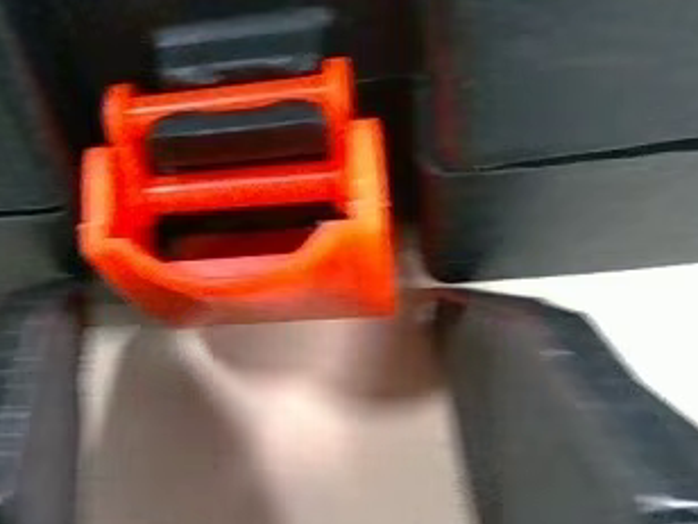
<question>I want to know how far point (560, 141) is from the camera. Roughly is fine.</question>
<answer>0.08 m</answer>
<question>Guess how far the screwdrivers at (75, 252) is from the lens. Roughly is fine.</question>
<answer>This photo doesn't show any screwdrivers.</answer>
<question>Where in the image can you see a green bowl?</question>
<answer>I can't tell, because I don't see any green bowl.</answer>
